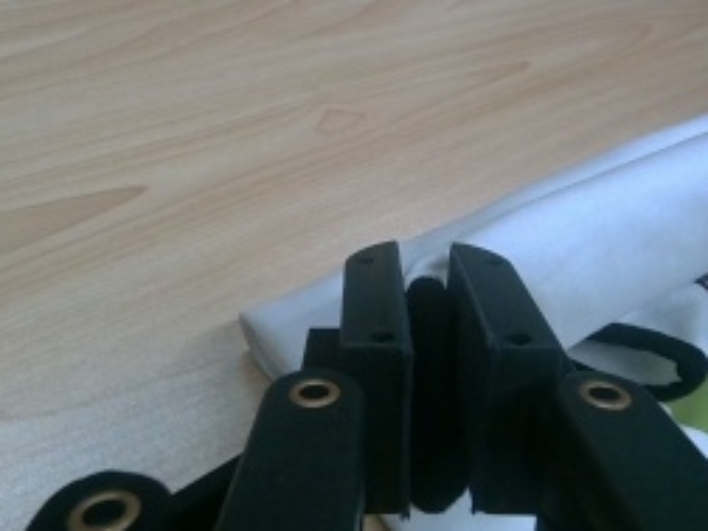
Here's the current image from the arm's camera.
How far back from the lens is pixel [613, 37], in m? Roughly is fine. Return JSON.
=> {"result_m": 0.30}
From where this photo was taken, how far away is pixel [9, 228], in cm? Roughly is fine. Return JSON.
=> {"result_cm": 17}
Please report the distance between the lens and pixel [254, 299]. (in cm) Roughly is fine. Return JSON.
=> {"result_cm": 17}
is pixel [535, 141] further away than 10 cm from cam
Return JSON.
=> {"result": true}
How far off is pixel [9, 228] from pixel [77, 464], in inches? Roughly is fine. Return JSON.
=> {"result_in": 3}
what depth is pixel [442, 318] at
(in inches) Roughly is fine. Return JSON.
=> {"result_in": 4}
